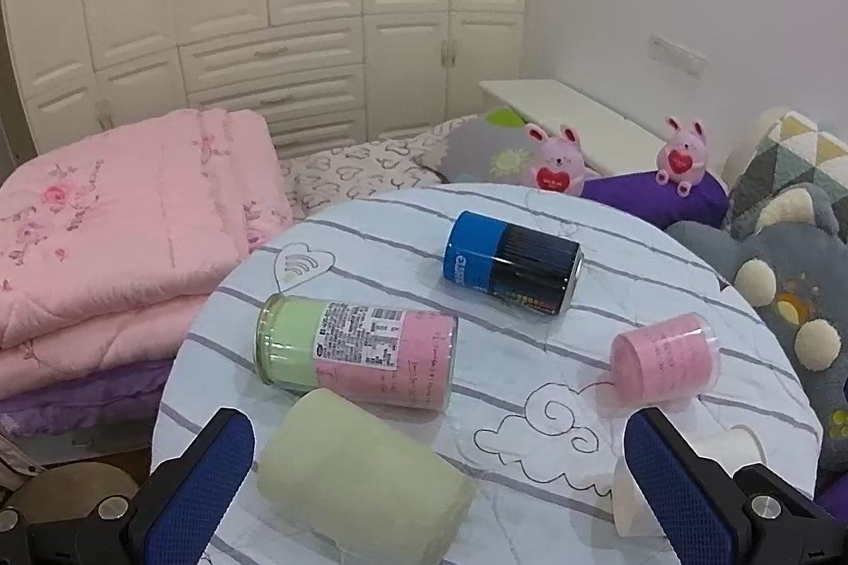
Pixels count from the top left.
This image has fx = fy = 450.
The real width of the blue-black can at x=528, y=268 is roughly 6.3 cm.
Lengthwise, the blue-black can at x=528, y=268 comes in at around 11.0 cm.
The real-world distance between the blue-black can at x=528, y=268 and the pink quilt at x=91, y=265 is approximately 76.8 cm.
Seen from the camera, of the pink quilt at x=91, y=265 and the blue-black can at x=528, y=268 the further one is the pink quilt.
